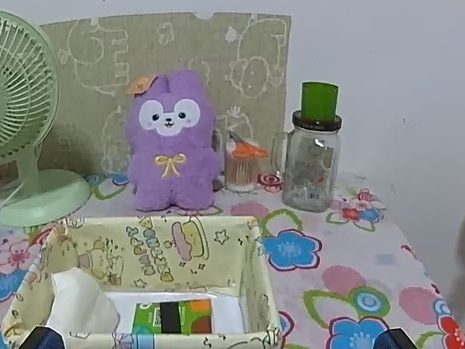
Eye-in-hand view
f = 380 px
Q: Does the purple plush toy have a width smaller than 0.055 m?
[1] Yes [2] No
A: 2
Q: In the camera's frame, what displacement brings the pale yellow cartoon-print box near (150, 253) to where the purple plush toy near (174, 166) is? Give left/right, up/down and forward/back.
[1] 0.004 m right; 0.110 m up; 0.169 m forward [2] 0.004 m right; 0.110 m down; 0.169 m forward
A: 1
